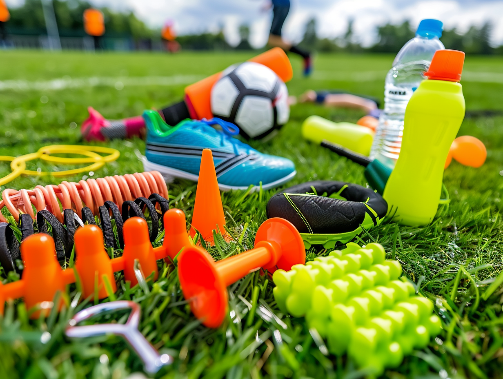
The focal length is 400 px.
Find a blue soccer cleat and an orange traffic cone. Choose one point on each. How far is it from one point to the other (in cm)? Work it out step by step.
Blue soccer cleat: pixel (223, 146), depth ≈ 67.0 cm
Orange traffic cone: pixel (207, 201), depth ≈ 53.2 cm
Offset across the image ≈ 8.7 cm
Depth offset = 67.0 - 53.2 = 13.8 cm
Distance = sqrt(offset across the image^2 + depth offset^2) = sqrt(8.7^2 + 13.8^2) = 16.3 cm
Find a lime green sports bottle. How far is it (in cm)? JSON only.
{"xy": [426, 142], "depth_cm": 53.8}
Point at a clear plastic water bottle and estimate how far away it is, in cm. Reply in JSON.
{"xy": [403, 88], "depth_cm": 73.0}
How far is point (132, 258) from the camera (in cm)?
41.3
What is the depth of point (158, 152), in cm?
68.6
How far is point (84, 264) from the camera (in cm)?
38.8
